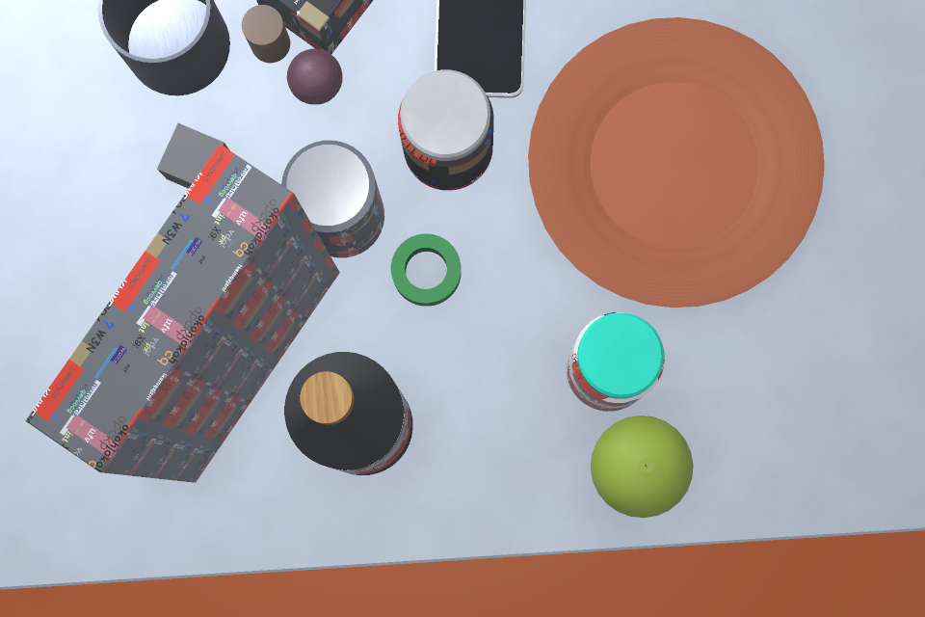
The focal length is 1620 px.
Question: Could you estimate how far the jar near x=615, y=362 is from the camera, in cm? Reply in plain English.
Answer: The depth at the jar near x=615, y=362 is 112cm.

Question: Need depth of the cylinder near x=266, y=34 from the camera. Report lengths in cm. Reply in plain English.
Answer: The cylinder near x=266, y=34 sits 122cm from the camera.

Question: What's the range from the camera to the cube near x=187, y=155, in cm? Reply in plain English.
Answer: The cube near x=187, y=155 appears at a camera distance of 122cm.

